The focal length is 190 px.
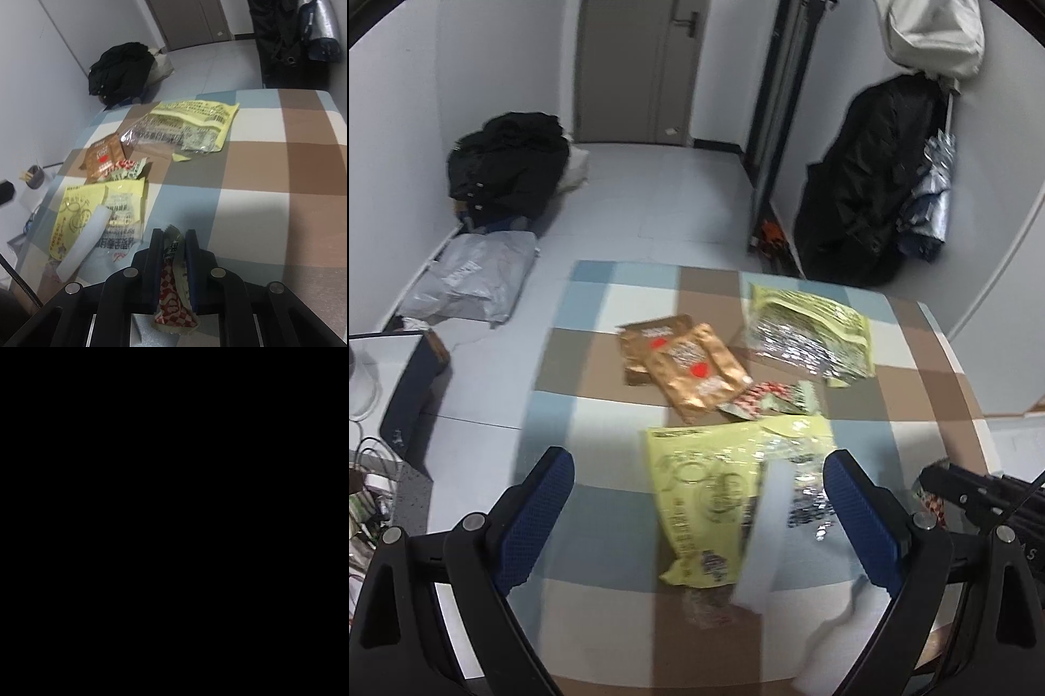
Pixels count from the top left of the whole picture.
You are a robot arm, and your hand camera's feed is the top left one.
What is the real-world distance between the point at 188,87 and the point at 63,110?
878mm

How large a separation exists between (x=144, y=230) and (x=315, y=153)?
19.2 cm

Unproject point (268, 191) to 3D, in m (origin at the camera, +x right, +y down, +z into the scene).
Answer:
(0.085, 0.015, 0.155)

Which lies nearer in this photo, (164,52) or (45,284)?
(45,284)

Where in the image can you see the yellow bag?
[79,209]

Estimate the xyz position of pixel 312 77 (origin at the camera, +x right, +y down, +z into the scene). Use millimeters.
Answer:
(309, -222, 303)

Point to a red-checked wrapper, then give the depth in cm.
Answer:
(173, 305), 9.8 cm

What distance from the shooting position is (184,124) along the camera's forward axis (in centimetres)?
23.0

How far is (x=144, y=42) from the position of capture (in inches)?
72.75

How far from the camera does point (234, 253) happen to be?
0.135 metres

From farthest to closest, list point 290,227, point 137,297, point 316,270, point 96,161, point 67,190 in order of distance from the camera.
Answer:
point 96,161, point 67,190, point 290,227, point 316,270, point 137,297

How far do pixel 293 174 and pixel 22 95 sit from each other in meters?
1.222

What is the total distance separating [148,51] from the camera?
3.934 ft

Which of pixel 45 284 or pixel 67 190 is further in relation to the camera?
pixel 67 190

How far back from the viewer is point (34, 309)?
150 millimetres

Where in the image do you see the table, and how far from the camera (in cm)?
[309,172], 14.8 cm

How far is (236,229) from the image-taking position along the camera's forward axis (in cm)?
14.6

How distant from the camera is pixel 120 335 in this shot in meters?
0.041

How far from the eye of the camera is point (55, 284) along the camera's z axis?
16.9 centimetres

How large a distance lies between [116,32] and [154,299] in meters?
2.034
